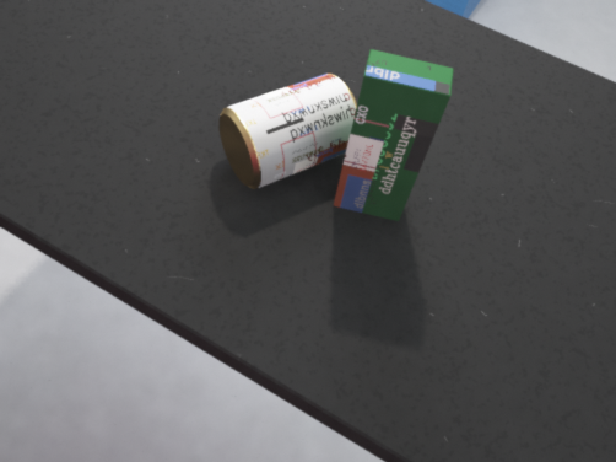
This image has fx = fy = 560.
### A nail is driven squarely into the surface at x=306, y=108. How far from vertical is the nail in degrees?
18 degrees.

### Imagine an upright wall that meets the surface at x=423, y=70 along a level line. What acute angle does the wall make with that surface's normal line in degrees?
0 degrees.

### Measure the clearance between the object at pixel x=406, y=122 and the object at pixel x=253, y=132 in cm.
1.0 centimeters.

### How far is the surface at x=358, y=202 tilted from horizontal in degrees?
90 degrees.

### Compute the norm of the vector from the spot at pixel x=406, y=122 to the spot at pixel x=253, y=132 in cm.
12.5 centimeters.

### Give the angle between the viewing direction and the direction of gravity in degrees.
34 degrees.

